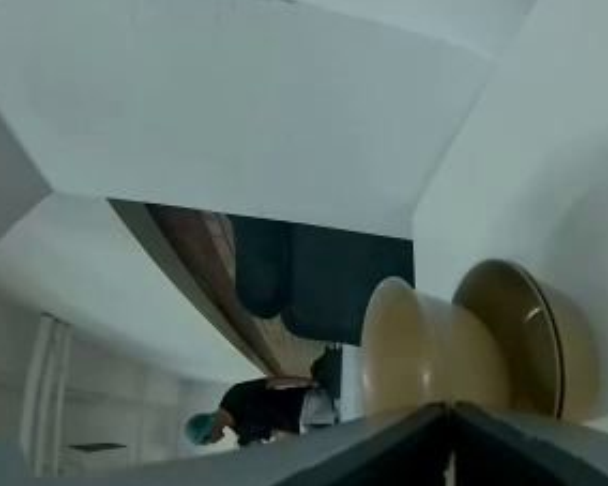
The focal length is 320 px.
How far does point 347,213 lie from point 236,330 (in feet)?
6.434

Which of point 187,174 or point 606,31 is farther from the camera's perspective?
point 187,174

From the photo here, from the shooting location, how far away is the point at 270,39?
1.024 feet

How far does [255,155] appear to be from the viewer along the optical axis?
18.72 inches

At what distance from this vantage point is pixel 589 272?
123mm

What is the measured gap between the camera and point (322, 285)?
87.4 cm

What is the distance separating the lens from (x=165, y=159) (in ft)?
1.708

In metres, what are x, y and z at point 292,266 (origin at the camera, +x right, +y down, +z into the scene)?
(-0.031, 0.060, 0.870)

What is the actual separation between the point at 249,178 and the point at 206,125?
113 millimetres

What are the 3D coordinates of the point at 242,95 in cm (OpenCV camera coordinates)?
(-7.8, -16.8, 38.4)

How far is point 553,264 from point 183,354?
2.924 metres

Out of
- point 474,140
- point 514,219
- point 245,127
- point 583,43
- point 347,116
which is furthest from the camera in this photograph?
point 245,127

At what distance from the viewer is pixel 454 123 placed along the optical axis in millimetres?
340

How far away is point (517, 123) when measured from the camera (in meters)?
0.216

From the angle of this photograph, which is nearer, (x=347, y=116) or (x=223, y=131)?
(x=347, y=116)

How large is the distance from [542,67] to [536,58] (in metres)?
0.017

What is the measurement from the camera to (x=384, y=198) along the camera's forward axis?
50.5 cm

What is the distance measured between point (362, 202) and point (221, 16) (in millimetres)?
330

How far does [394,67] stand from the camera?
11.93 inches

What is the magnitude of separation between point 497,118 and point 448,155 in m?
0.122

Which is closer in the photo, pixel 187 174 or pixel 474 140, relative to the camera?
pixel 474 140

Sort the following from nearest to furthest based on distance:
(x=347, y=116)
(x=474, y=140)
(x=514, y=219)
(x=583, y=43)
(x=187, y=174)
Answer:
(x=583, y=43)
(x=514, y=219)
(x=474, y=140)
(x=347, y=116)
(x=187, y=174)

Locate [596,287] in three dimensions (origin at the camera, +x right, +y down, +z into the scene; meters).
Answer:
(0.145, 0.024, 0.117)
